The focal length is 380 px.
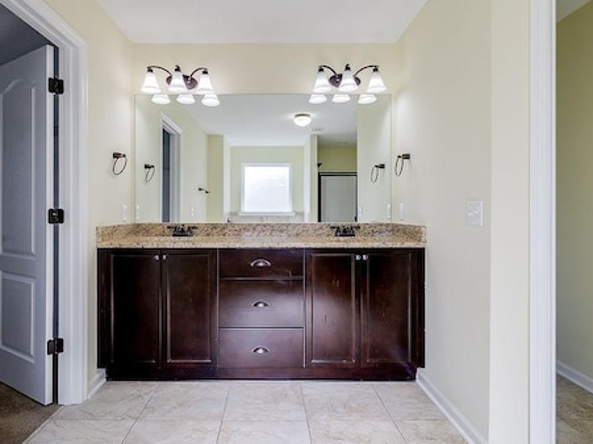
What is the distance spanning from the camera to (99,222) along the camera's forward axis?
2.36m

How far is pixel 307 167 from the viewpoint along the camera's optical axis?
313cm

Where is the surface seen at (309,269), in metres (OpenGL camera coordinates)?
(0.08, -0.31, -2.50)

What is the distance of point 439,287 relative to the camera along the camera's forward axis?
2334 millimetres

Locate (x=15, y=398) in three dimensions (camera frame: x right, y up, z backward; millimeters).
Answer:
(-1707, -1070, -2165)

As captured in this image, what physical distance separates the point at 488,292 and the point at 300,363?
4.17 feet

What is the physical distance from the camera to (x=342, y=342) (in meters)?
2.52

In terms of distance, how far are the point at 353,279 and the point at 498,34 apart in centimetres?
152

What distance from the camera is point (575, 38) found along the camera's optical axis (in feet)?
8.74

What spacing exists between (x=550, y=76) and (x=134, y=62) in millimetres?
2690

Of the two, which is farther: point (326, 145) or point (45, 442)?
point (326, 145)

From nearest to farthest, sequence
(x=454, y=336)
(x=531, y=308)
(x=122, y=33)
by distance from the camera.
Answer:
(x=531, y=308) < (x=454, y=336) < (x=122, y=33)

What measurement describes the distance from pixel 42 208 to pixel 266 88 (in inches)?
70.4

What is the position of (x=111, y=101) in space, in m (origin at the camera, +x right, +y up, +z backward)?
(-1.29, 0.83, -2.50)

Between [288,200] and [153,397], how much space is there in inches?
67.2

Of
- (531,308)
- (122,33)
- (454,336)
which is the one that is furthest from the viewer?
(122,33)

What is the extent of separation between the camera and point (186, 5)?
2356 millimetres

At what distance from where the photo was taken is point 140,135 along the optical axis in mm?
2889

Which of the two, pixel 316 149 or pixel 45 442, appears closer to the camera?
pixel 45 442

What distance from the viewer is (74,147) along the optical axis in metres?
2.10

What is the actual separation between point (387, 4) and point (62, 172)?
2258mm

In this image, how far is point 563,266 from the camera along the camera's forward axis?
9.03 ft

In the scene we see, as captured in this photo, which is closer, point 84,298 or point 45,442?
point 45,442
